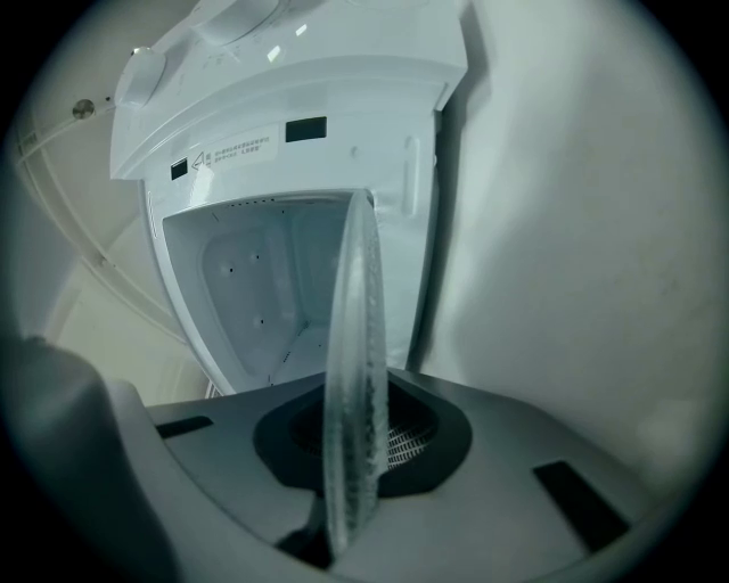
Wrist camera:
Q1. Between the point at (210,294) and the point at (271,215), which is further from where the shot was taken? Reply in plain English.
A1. The point at (271,215) sits farther back.

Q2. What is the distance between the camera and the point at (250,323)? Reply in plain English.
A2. Its depth is about 23.6 cm.

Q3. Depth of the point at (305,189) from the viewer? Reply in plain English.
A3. The camera is 7.8 cm from the point at (305,189).

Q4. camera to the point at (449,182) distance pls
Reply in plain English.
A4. Depth: 9.0 cm.

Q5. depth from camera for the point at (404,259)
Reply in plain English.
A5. It's 9.1 cm away.

